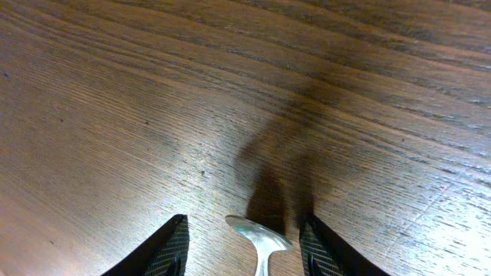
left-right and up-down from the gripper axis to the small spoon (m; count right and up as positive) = (0.011, -0.015)
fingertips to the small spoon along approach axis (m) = 0.006
